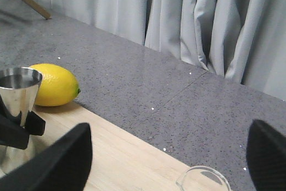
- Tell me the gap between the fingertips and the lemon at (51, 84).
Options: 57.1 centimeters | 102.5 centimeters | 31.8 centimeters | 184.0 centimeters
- 31.8 centimeters
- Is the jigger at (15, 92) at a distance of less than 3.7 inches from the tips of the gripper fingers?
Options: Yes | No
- No
